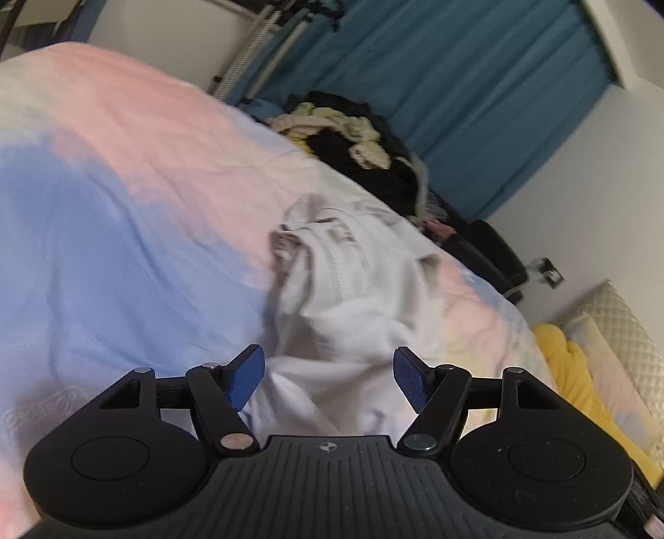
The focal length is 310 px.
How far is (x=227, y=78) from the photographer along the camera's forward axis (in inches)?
40.09

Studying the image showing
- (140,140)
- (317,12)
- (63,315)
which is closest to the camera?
(63,315)

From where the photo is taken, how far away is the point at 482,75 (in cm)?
125.6

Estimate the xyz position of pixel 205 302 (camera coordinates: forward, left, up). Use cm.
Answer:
(22.1, 9.2, -1.8)

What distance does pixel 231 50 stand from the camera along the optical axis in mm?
1117

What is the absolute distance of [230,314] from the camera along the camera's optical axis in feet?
0.751

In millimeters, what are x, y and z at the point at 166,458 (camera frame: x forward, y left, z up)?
(49, 33, -37)

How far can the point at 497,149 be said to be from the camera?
157.4 cm

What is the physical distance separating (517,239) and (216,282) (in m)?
1.912

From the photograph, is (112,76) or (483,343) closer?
(112,76)

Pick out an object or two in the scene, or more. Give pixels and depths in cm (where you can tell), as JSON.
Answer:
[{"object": "pastel bedspread", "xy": [125, 187], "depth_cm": 22.6}, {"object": "crumpled white garment", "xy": [353, 290]}]

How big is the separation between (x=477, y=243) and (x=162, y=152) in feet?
5.997

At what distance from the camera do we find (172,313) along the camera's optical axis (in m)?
0.195

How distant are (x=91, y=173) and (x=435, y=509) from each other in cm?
31.1

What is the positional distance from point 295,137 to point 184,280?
106.8 cm

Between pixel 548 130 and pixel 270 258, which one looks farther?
pixel 548 130

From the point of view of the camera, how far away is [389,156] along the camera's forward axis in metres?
1.263

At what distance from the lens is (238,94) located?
104.4 cm
